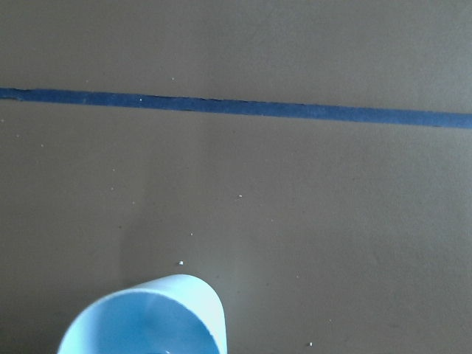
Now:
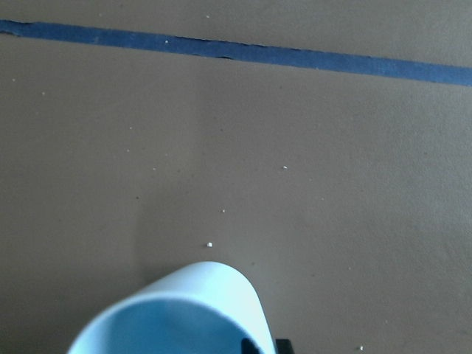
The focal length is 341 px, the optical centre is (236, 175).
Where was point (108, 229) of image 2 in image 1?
[98, 254]
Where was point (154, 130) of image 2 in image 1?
[133, 171]
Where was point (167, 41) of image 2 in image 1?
[141, 99]
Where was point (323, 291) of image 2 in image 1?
[277, 297]
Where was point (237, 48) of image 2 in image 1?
[197, 102]
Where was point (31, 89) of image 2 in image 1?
[32, 142]
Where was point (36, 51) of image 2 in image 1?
[36, 111]
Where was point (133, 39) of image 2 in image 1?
[113, 99]
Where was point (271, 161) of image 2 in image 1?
[229, 191]
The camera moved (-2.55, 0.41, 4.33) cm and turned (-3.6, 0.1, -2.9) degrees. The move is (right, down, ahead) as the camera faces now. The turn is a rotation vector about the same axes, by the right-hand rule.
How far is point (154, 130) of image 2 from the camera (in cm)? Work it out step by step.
Same point in image 1: (133, 171)
Lens distortion: small
Without the rotation = (133, 171) rotated by (3.6, -0.1, 2.9) degrees = (133, 144)
Disparity in x = 133 - 154 = -21 px
Pixels from centre = 133 - 236 = -103 px
Depth = (focal length · move right - pixels from centre · move ahead) / disparity = (341 · (-2.55) - (-103) · 4.33) / (-21) = (-869.55 - (-445.99)) / (-21) = -423.56 / (-21) = 20.2 cm
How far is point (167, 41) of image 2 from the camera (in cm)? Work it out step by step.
Same point in image 1: (141, 99)
Lens distortion: small
Without the rotation = (141, 99) rotated by (3.6, -0.1, 2.9) degrees = (143, 71)
Disparity in y = 71 - 41 = 30 px
Pixels from centre = 71 - 175 = -104 px
Depth = (focal length · move down - pixels from centre · move ahead) / disparity = (341 · 0.41 - (-104) · 4.33) / 30 = (139.81 - (-450.32)) / 30 = 590.13 / 30 = 19.7 cm
